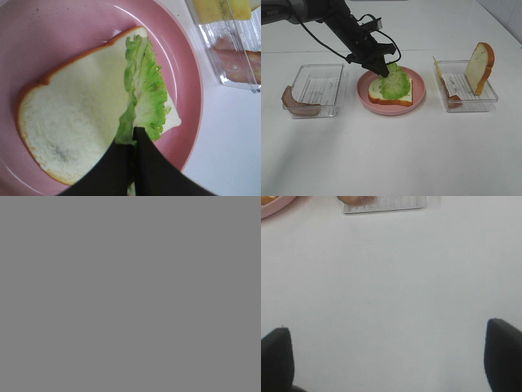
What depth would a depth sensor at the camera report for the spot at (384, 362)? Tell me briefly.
The scene depth at the spot at (384, 362) is 341 mm.
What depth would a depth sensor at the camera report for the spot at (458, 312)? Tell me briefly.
The scene depth at the spot at (458, 312) is 358 mm.
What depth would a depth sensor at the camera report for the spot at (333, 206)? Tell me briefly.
The scene depth at the spot at (333, 206) is 462 mm.
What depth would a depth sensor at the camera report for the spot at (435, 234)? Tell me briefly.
The scene depth at the spot at (435, 234) is 414 mm.
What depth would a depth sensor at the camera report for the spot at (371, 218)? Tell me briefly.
The scene depth at the spot at (371, 218) is 441 mm.
